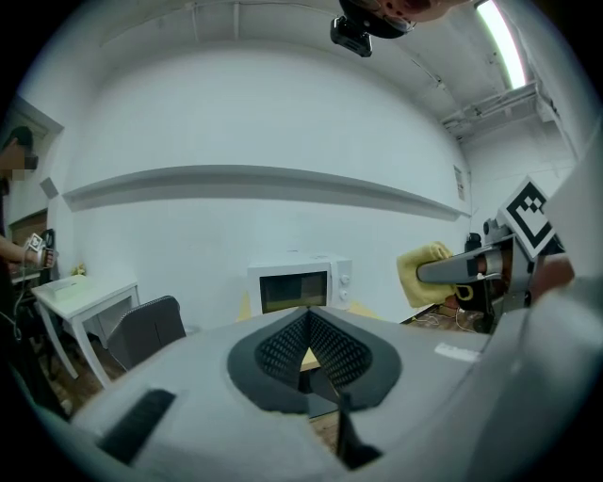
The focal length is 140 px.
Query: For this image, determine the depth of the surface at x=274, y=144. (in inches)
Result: ~28.8 inches.
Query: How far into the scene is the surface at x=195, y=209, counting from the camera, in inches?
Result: ~30.1 inches.
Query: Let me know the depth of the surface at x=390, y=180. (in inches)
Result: ~38.6 inches.
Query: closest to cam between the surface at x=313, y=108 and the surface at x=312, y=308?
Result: The surface at x=312, y=308.
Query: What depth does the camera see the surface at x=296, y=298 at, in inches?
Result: ~21.2 inches.
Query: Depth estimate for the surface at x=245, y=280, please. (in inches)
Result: ~34.0 inches.
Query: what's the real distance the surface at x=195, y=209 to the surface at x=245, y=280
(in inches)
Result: ~22.0 inches.
